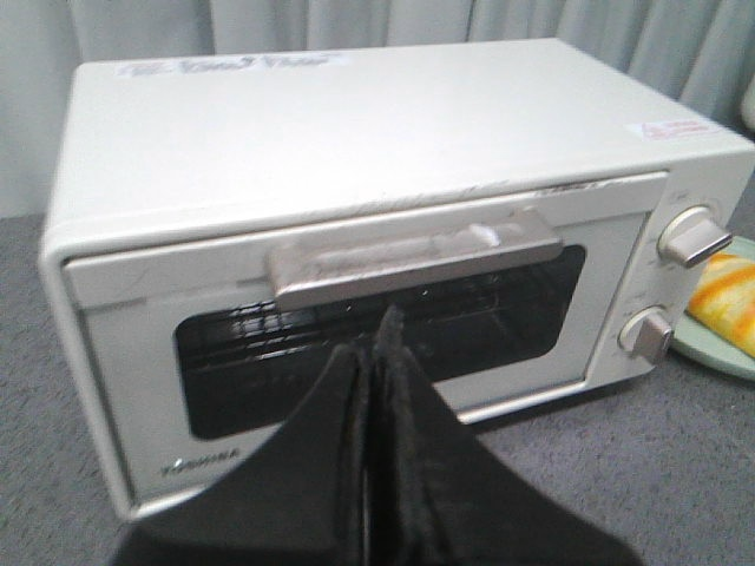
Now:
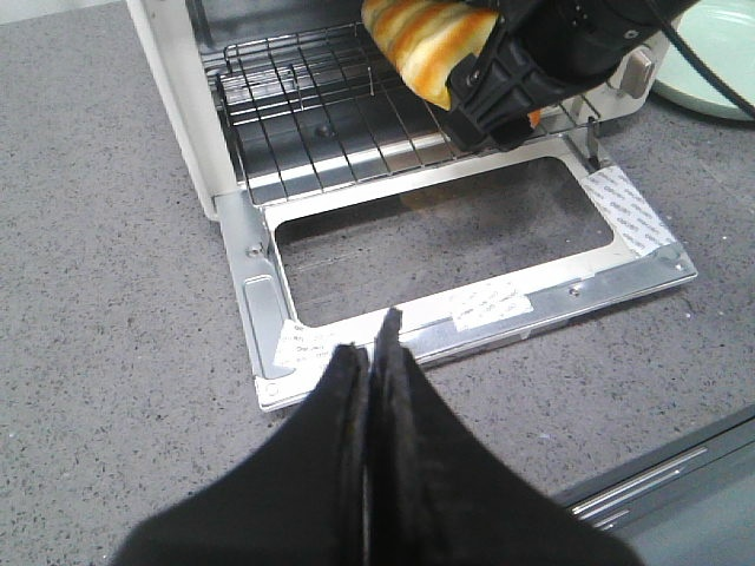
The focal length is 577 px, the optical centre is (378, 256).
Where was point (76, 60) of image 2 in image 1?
[22, 272]
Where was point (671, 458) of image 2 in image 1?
out of view
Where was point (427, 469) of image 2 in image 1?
on the gripper
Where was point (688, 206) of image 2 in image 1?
[725, 495]
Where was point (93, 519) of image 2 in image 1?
out of view
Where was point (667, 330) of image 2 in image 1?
out of view
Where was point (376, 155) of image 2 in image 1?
hidden
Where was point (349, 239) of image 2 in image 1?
hidden
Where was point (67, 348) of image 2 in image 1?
out of view
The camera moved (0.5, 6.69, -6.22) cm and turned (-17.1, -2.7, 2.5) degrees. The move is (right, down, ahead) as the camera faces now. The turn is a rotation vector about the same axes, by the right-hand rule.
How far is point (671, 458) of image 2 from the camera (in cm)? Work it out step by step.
Same point in image 1: out of view, so can't triangulate
Depth by eye ≈ 34.6 cm
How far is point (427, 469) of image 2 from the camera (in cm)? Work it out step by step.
Same point in image 1: it moves with the camera, so can't triangulate
Depth by eye ≈ 7.2 cm
